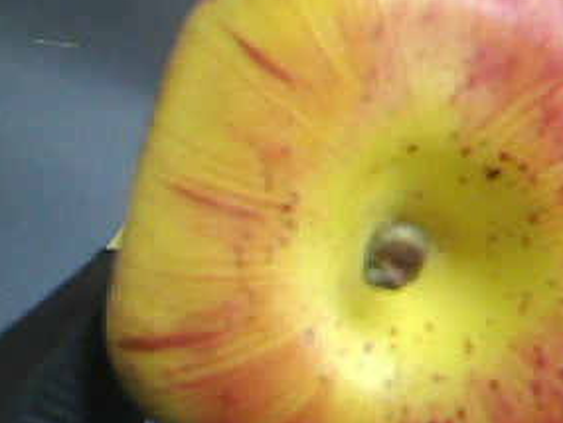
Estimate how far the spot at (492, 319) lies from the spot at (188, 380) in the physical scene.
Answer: Around 2.9 centimeters.
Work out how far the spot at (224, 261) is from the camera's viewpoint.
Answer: Around 9.5 centimeters.
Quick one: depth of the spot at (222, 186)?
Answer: Around 9.5 centimeters.
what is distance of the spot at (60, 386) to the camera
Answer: Around 8.9 centimeters.
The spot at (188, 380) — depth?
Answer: Around 9.4 centimeters.
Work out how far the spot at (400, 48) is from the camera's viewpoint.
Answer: Around 9.6 centimeters.
